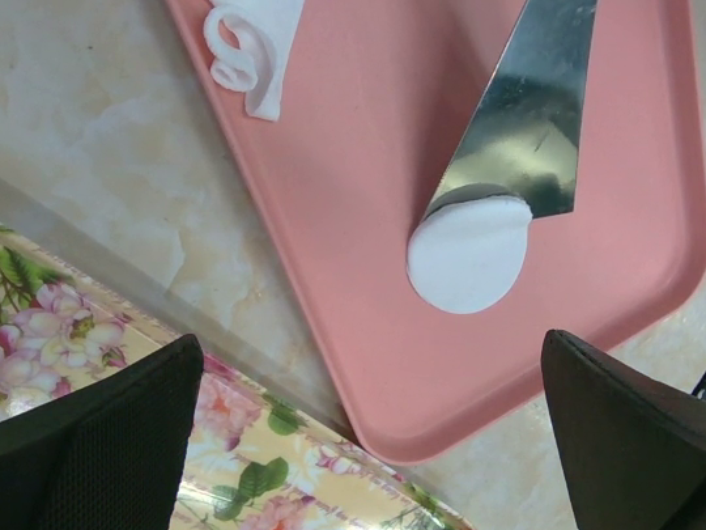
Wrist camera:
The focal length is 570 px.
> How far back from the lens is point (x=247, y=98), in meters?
0.210 meters
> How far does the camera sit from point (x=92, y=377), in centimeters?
21.5 centimeters
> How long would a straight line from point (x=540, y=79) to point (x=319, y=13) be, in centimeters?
8.6 centimeters
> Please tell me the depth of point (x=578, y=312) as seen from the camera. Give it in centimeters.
29.4 centimeters
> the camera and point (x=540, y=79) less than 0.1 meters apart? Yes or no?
no
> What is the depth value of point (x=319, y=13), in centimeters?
21.3 centimeters
